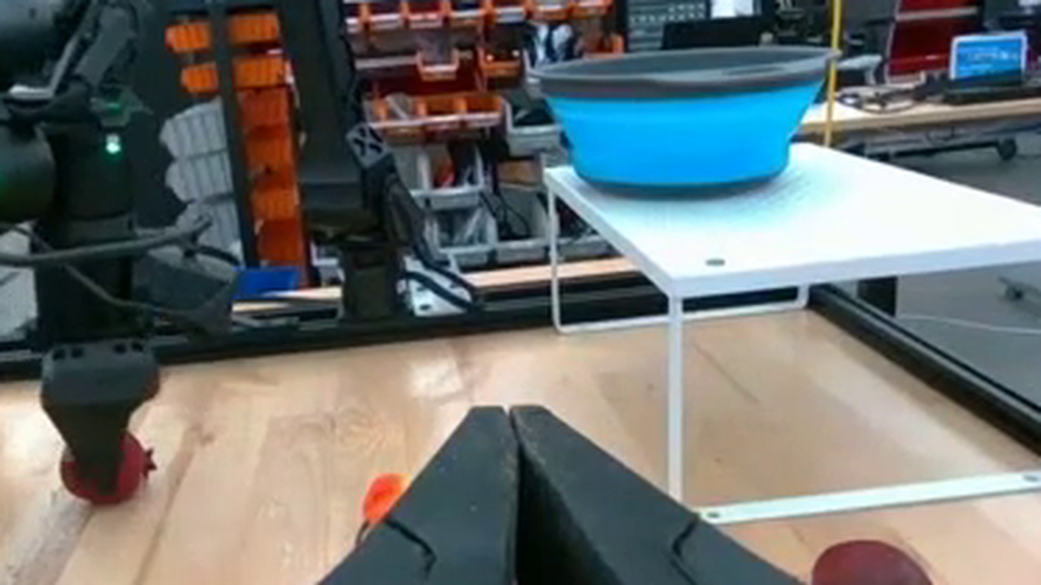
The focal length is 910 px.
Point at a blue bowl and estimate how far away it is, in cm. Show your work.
Position in the image: (681, 118)
Edges: (558, 117), (801, 117)
Apparent size = 801 - 558 = 243 px
Actual size ≈ 14.7 cm
Distance = focal length * actual size / apparent size = 910 * 14.7 / 243 = 55.0 cm
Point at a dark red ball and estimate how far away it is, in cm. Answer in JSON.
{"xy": [868, 575], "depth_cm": 35.2}
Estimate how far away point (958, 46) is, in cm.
242.8
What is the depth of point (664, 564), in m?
0.07
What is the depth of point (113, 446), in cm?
50.2
